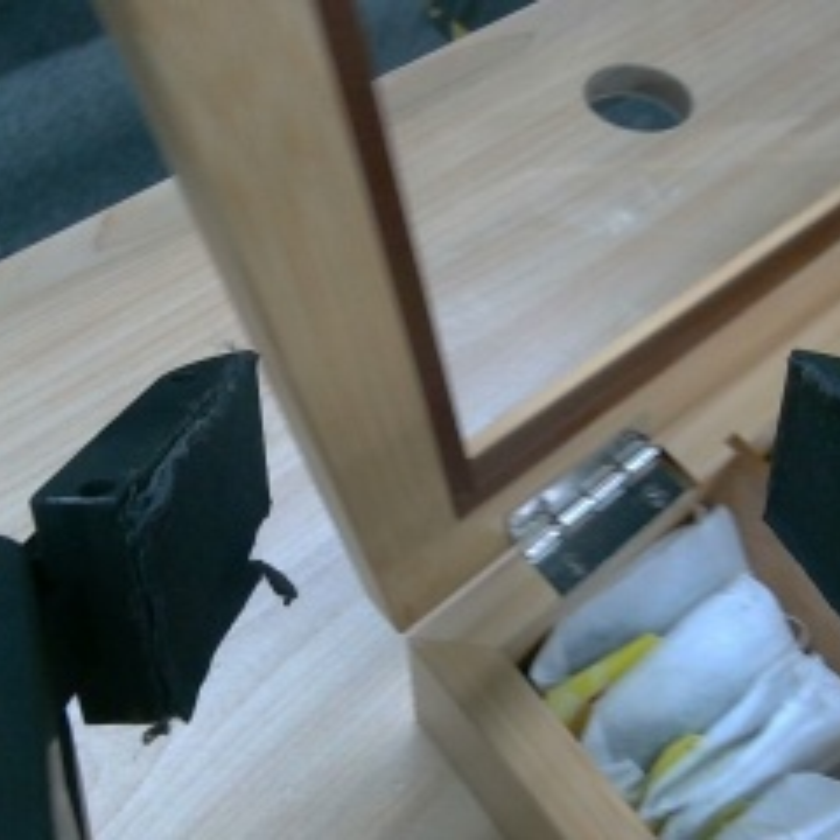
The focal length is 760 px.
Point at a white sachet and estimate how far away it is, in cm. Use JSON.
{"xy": [694, 561], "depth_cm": 17.0}
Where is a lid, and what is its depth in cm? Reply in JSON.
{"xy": [596, 173], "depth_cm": 31.8}
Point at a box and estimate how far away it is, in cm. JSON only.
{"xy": [645, 173], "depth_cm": 31.9}
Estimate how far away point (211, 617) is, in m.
0.084
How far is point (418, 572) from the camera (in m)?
0.135
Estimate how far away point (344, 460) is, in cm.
11.1
